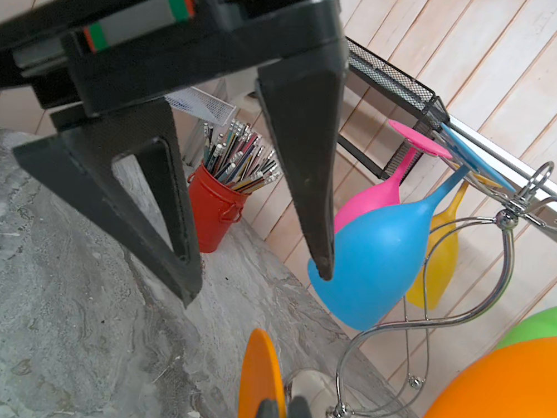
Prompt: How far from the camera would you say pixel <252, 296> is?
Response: Its depth is about 23.2 in.

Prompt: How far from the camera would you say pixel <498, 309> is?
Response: Its depth is about 23.1 in.

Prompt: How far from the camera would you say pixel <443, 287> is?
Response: Its depth is about 18.7 in.

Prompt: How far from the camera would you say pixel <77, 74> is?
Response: Its depth is about 3.8 in.

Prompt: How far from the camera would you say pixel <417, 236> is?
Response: Its depth is about 12.3 in.

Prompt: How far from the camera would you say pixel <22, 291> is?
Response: Its depth is about 14.3 in.

